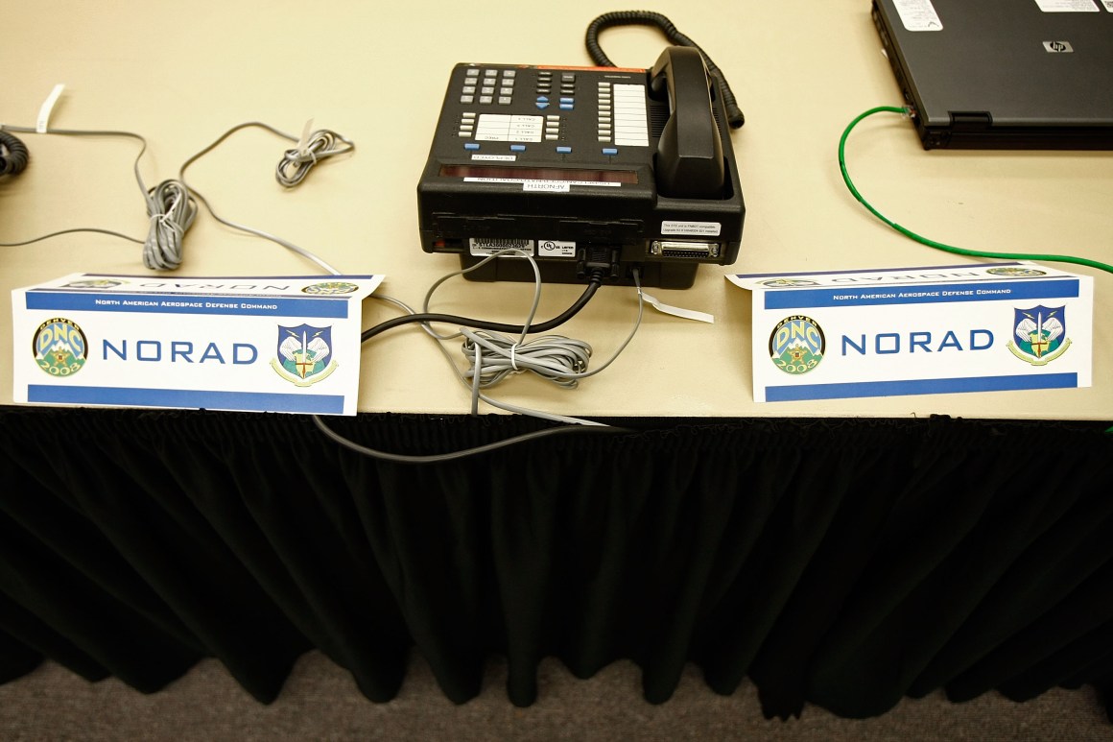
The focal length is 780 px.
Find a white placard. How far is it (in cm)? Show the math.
Pixel: (193, 344)
Endpoints: (12, 340), (356, 344)
Span in the image = √((356 - 12)² + (344 - 340)²) = 344 px
True span ≈ 26.3 cm
Depth = focal length × true span / span in the image = 780 × 26.3 / 344 = 59.6 cm
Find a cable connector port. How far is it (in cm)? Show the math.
Pixel: (683, 249)
Endpoints: (649, 248), (718, 251)
Span in the image = √((718 - 649)² + (251 - 248)²) = 69 px
True span ≈ 5.4 cm
Depth = focal length × true span / span in the image = 780 × 5.4 / 69 = 61.0 cm
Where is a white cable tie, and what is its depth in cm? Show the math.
Pixel: (678, 310)
Endpoints: (639, 292), (714, 323)
Span in the image = √((714 - 639)² + (323 - 292)²) = 81 px
True span ≈ 6.7 cm
Depth = focal length × true span / span in the image = 780 × 6.7 / 81 = 64.5 cm
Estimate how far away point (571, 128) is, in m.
0.655
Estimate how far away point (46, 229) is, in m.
0.699
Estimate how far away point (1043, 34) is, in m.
0.788
